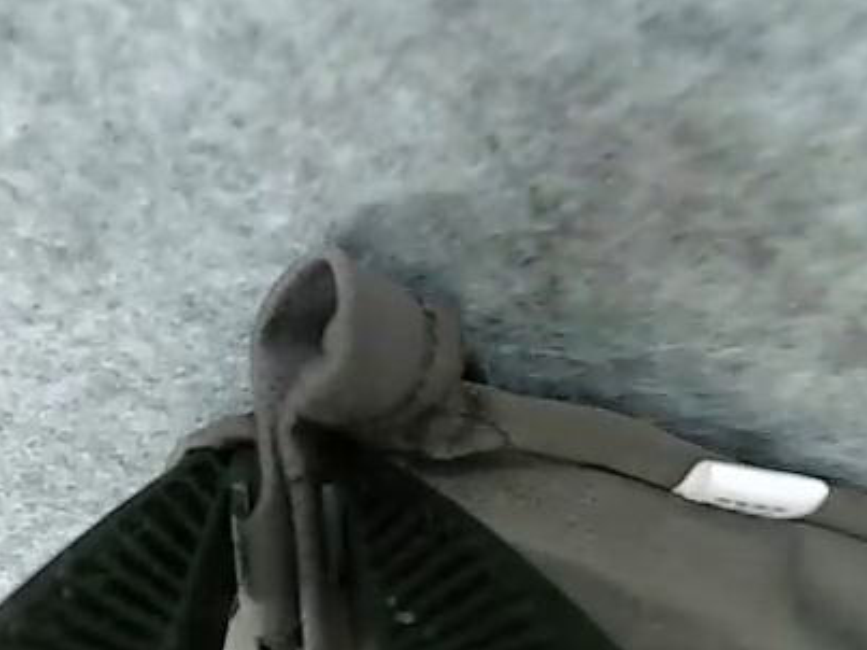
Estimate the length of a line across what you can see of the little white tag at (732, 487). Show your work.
True span ≈ 1.9 cm
Opposite edges: (684, 480), (822, 502)
Span in pixels = sqrt((822 - 684)^2 + (502 - 480)^2) = 140 px
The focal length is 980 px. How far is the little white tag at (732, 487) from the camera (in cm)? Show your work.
Depth = focal length * true span / span in pixels = 980 * 1.9 / 140 = 13.3 cm
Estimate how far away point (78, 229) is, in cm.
12.8
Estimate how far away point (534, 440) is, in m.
0.127
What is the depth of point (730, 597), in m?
0.129
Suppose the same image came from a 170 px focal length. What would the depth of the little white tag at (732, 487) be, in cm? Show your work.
Depth = focal length * true span / span in pixels = 170 * 1.9 / 140 = 2.3 cm
